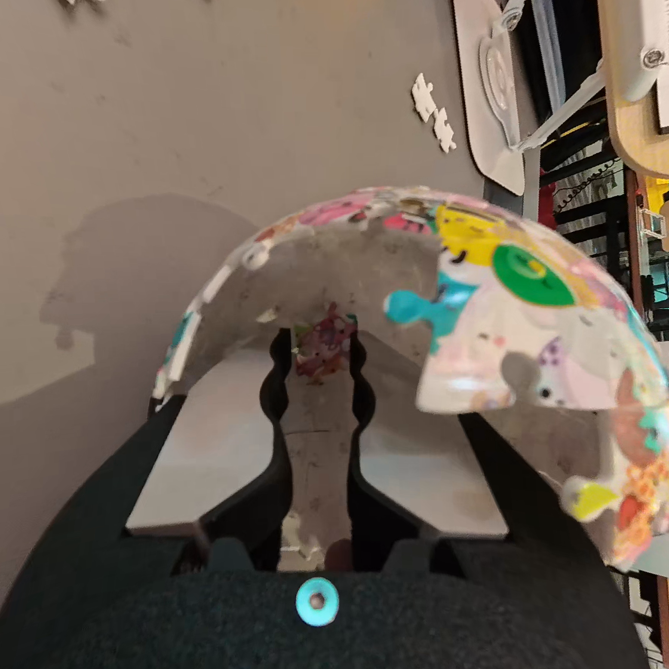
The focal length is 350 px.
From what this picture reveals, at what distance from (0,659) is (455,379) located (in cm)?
7.3

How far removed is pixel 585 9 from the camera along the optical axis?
606 millimetres

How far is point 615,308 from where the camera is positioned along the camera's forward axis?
0.196 feet

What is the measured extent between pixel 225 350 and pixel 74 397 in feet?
0.169

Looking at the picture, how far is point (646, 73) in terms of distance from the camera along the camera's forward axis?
262 millimetres

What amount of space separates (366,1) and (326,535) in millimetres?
341

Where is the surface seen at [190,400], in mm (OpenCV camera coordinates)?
(-38, 18, 88)

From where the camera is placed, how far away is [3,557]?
0.087 metres

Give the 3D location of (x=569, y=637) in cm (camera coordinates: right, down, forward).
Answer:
(3.3, 4.3, 4.7)

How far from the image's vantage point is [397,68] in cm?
27.9

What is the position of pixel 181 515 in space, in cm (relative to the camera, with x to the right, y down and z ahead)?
(-2.8, 3.4, 6.0)

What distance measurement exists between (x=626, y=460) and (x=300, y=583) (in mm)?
51

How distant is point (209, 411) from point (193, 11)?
173 millimetres

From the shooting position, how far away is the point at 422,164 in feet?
0.960

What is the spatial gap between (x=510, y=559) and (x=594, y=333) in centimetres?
3.9

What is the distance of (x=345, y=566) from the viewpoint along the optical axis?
16.7 cm

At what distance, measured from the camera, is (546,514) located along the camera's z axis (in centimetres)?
6.4

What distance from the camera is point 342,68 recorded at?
23.0 centimetres
